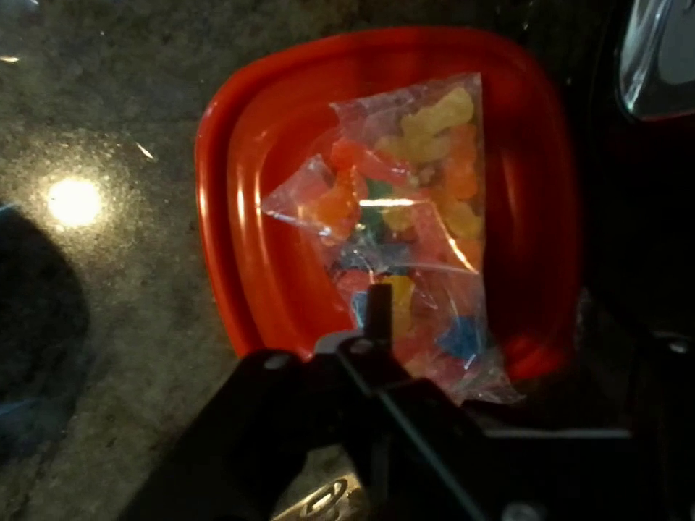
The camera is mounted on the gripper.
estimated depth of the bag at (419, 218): 20 cm.
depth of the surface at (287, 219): 21 cm.
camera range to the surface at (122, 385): 24 cm.
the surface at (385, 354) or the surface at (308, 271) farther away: The surface at (308, 271).
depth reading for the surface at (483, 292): 19 cm.
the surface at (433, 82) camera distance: 20 cm.
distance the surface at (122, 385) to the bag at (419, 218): 15 cm.
